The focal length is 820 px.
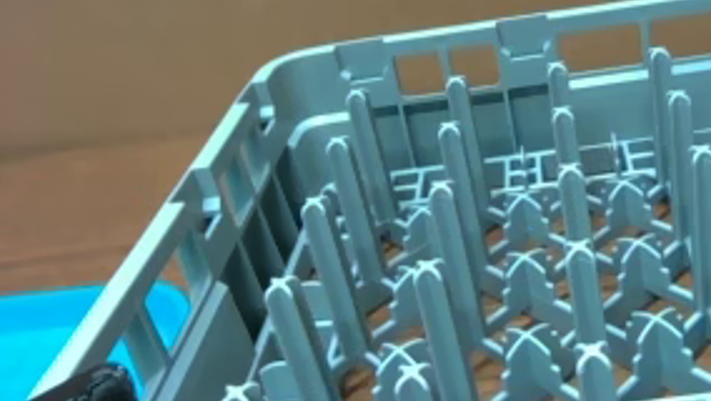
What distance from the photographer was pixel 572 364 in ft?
1.107

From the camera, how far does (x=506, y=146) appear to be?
0.480m

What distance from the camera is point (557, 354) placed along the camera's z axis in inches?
13.29

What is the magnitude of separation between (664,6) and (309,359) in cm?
26.8

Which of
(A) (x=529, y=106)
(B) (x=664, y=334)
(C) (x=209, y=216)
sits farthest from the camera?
(A) (x=529, y=106)

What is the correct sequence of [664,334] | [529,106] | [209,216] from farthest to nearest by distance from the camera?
[529,106], [209,216], [664,334]

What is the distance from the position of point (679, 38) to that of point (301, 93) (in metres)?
0.223

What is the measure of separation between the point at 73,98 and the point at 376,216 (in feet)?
1.094

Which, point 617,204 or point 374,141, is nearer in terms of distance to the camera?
point 617,204

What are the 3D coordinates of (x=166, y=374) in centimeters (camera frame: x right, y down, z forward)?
(-6.5, 6.1, 31.9)

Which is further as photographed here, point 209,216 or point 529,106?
point 529,106

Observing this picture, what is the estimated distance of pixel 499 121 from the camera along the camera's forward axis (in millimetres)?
472

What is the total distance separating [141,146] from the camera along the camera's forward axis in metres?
0.681

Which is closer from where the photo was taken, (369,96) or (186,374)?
(186,374)

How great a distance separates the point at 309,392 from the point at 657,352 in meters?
0.134

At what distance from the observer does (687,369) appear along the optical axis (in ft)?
1.007

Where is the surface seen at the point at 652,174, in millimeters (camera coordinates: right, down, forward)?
(165, -13, 435)

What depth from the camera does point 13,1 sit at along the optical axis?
654 millimetres

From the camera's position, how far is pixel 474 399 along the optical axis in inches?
12.09

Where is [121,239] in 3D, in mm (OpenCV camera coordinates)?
(-143, 22, 558)

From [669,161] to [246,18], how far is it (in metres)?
0.350

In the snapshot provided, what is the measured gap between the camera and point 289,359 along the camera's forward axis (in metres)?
0.308

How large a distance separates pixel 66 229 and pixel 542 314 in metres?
0.353
